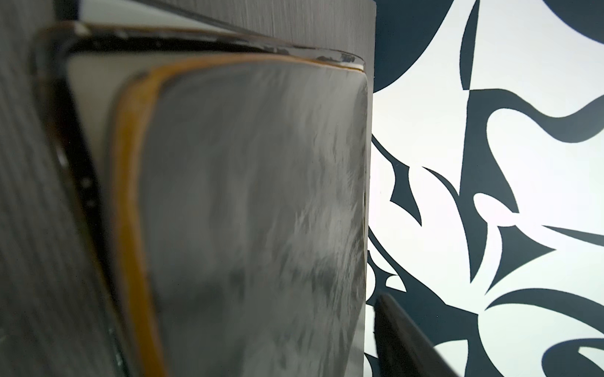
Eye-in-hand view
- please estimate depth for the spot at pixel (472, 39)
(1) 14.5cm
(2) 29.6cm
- 2
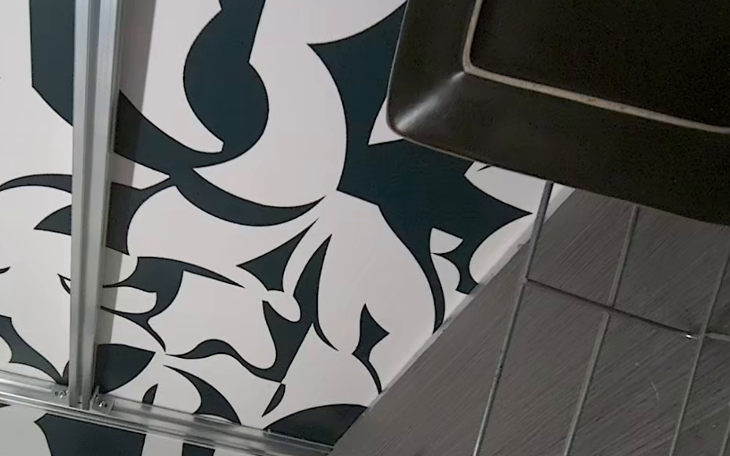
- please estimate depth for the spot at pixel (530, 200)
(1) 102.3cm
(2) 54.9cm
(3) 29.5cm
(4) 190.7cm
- 2
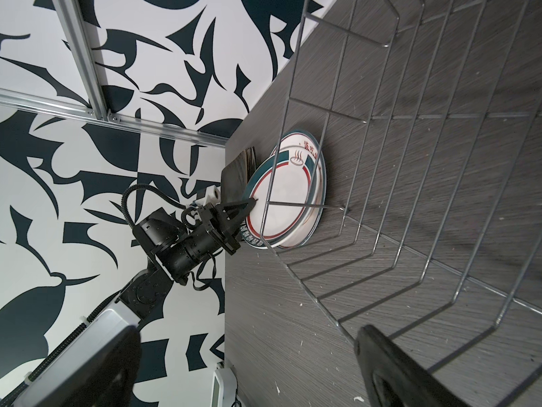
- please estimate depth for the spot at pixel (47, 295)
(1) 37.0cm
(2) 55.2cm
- 2
